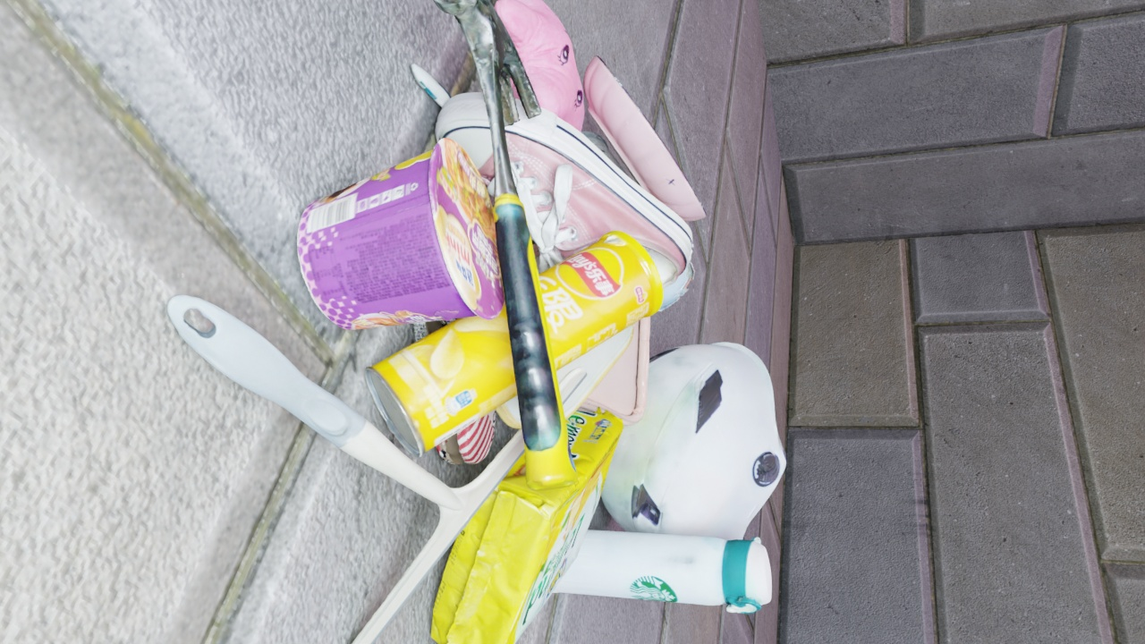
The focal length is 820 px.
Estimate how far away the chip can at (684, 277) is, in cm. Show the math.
Edges: (588, 130), (665, 309)
True span parallel to the image plane ≈ 19.6 cm
Span in pixels = sqrt((665 - 588)^2 + (309 - 130)^2) = 195 px
Depth = focal length * true span / span in pixels = 820 * 19.6 / 195 = 82.4 cm
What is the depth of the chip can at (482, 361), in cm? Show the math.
Edges: (382, 417), (660, 261)
True span parallel to the image plane ≈ 22.6 cm
Span in pixels = sqrt((660 - 382)^2 + (417 - 261)^2) = 319 px
Depth = focal length * true span / span in pixels = 820 * 22.6 / 319 = 58.1 cm
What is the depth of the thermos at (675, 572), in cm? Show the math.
Edges: (555, 584), (772, 594)
True span parallel to the image plane ≈ 21.6 cm
Span in pixels = sqrt((772 - 555)^2 + (594 - 584)^2) = 217 px
Depth = focal length * true span / span in pixels = 820 * 21.6 / 217 = 81.6 cm
